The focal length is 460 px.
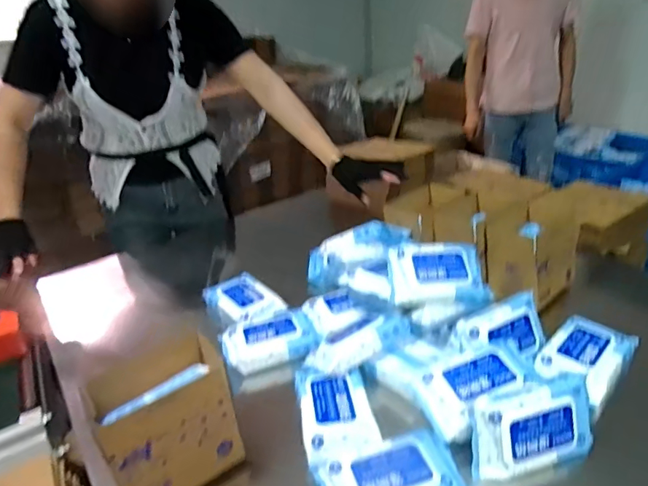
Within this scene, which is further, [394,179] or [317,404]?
[394,179]

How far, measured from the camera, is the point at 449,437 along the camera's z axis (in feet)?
1.99

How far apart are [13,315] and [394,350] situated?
72.7cm

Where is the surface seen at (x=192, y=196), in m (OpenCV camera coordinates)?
(-0.369, -0.131, 1.313)

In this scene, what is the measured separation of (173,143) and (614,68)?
2280 millimetres

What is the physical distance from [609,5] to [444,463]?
2491 millimetres

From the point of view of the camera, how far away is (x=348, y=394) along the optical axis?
0.69 m

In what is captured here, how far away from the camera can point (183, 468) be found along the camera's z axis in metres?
0.58

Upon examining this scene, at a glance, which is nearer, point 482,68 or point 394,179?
point 394,179

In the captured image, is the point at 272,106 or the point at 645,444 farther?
the point at 645,444

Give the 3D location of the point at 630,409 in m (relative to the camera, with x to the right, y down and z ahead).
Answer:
(0.821, 0.448, 1.231)

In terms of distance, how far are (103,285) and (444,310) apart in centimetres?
108.9

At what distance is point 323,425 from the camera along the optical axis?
0.66m

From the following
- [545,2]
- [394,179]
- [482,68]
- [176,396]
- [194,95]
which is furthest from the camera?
[482,68]

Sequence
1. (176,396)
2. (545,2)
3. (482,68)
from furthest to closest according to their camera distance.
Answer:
(482,68), (545,2), (176,396)

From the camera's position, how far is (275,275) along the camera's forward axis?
1.53 meters

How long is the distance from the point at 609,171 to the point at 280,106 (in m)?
1.91

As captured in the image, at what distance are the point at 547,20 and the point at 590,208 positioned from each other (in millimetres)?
1124

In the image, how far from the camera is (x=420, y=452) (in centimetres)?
59.4

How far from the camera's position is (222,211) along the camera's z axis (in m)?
1.42

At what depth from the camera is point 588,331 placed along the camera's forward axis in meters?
0.77

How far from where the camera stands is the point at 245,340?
0.82m

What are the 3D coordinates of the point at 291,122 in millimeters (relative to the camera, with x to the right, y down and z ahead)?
(-74, -274, 1057)
